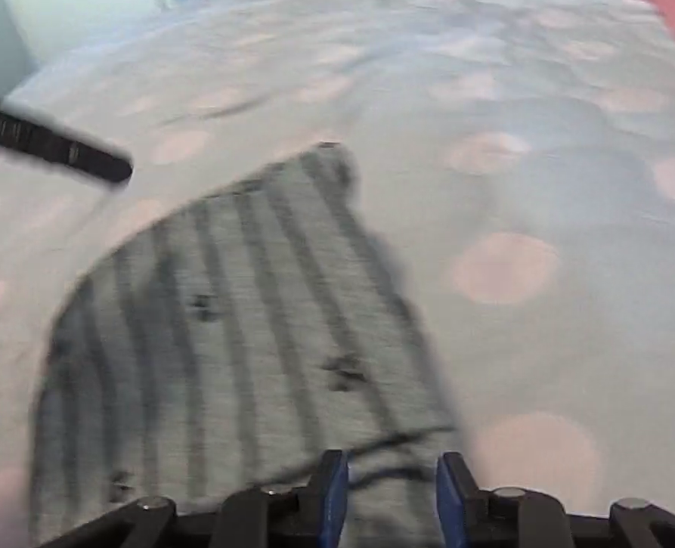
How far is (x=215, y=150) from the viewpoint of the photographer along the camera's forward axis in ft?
2.000

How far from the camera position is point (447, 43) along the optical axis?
704 mm

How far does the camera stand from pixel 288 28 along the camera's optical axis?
95.1 centimetres

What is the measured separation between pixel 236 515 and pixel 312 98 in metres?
0.621

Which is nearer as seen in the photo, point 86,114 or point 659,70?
point 659,70

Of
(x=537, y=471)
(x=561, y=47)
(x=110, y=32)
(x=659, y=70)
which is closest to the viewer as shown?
(x=537, y=471)

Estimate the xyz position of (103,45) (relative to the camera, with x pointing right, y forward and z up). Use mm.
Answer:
(-671, 1429, 657)

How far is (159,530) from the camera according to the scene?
0.259 feet

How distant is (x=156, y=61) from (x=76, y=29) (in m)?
1.915

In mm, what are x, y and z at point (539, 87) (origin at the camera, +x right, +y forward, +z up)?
(207, 550, 201)

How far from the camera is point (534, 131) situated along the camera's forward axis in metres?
0.483

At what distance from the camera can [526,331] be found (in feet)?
1.035

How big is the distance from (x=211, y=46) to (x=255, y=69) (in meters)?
0.257

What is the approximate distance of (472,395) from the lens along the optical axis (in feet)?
0.953

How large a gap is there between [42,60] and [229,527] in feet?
10.448

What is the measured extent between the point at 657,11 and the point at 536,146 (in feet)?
1.577

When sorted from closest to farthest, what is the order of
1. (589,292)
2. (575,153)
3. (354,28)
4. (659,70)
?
(589,292)
(575,153)
(659,70)
(354,28)

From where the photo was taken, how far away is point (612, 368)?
0.920 feet

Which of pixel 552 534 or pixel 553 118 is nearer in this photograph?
pixel 552 534

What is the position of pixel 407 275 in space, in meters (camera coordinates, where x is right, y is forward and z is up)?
(0.047, 0.376, -0.001)

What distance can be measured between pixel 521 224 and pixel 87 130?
715mm

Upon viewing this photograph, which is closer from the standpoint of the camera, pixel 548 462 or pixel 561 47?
pixel 548 462

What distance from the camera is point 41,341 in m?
0.432
